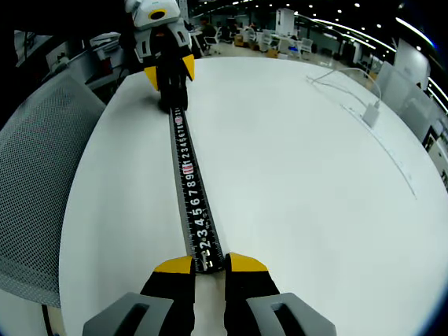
Query: Give me the depth of the boxy black tape measure. Use inches.
Result: approx. 5.3 inches
Query: The boxy black tape measure width, in inches?
Result: approx. 1.0 inches
